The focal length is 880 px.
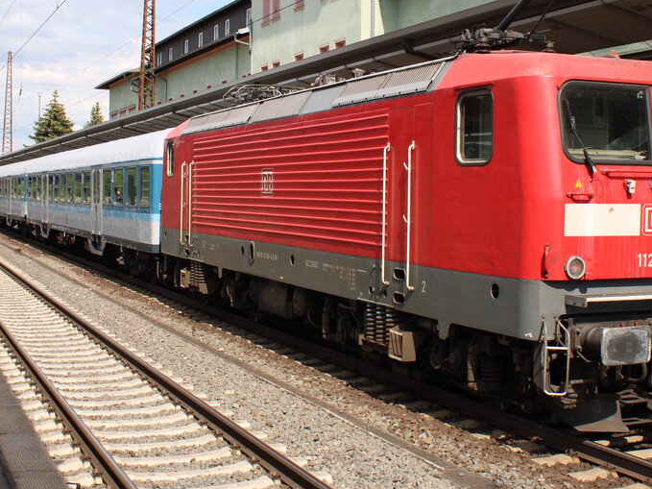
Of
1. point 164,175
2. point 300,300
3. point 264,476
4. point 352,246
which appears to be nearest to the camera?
point 264,476

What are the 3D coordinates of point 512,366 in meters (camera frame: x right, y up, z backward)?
(1.68, -1.10, -7.95)

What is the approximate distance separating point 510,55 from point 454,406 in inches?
132

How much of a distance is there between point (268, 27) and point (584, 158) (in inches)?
1126

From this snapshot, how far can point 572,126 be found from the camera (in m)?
6.94

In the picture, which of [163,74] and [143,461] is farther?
[163,74]

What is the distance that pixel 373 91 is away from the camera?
9120 millimetres

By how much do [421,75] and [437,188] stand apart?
1.21 metres

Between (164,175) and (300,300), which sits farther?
(164,175)

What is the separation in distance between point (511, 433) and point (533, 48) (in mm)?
3829

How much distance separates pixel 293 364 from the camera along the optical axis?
420 inches

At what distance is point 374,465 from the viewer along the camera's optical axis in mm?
6774

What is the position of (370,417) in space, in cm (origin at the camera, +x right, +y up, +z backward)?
(41, -160, -825)

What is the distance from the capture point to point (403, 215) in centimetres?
844

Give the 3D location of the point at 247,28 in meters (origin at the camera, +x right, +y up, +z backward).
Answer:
(-3.34, 9.18, -37.00)

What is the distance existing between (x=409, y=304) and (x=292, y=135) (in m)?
3.44

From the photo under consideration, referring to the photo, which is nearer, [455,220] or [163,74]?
[455,220]

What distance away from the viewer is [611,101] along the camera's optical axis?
7.23 metres

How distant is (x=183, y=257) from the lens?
49.8ft

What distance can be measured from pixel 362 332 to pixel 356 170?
1.79 meters

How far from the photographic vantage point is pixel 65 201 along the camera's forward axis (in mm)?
25355

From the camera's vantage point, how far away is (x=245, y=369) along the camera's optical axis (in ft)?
33.7

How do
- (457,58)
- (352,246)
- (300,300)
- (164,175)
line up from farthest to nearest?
1. (164,175)
2. (300,300)
3. (352,246)
4. (457,58)
